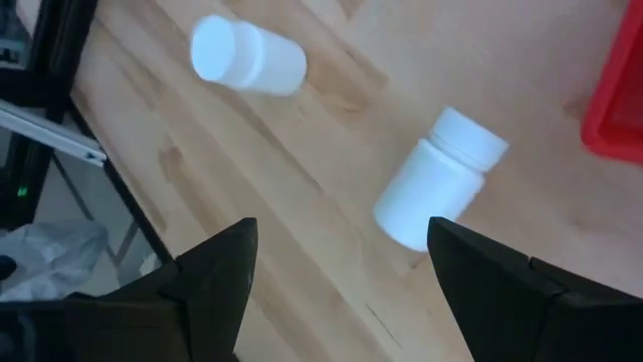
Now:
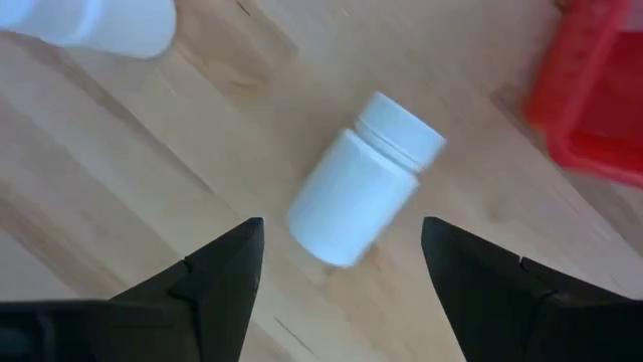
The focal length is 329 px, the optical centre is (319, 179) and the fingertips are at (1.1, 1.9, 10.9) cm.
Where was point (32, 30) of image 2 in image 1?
[225, 79]
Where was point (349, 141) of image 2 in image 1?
[423, 147]
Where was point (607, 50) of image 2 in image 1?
[633, 38]
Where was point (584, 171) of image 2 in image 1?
[624, 159]
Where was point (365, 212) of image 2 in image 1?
[434, 203]
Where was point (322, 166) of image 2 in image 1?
[402, 168]
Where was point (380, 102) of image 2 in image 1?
[446, 113]
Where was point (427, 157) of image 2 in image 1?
[490, 159]
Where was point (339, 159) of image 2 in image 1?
[415, 162]
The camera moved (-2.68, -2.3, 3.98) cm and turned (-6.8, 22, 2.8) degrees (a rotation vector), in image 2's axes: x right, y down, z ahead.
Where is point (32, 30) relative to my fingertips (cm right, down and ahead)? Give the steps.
Match in image 1: (225, 79)
Lens distortion: small, but the parallax is too slight for a reliable depth
Depth ≈ 10.9 cm
Right of the camera = (x − centre x) × depth / focal length = (32 − 319) × 10.9 / 329 = -9.5 cm
Down from the camera = (y − centre y) × depth / focal length = (30 − 179) × 10.9 / 329 = -4.9 cm
Offset = (right, down, depth) − fingertips = (-9.5, -4.9, 10.9) − (1.1, 1.9, 10.9) = (-10.6, -6.8, 0.0) cm
Between the fingers? no
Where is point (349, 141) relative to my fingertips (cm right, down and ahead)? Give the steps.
Match in image 1: (423, 147)
Lens distortion: small
Corrected for the turn = (423, 147) rotated by (6.8, -22, -2.8) degrees = (291, 107)
Disparity in x = 291 − 349 = -58 px
Pixels from centre = 291 − 319 = -28 px
Depth = (focal length × move right − pixels from centre × move ahead) / disparity = (329 × (-2.68) − (-28) × 3.98) / (-58) = (-881.72 − (-111.44)) / (-58) = -770.28 / (-58) = 13.3 cm
Right of the camera = (x − centre x) × depth / focal length = (349 − 319) × 13.3 / 329 = 1.2 cm
Down from the camera = (y − centre y) × depth / focal length = (141 − 179) × 13.3 / 329 = -1.5 cm
Offset = (right, down, depth) − fingertips = (1.2, -1.5, 13.3) − (1.1, 1.9, 10.9) = (0.1, -3.4, 2.4) cm
Between the fingers? no
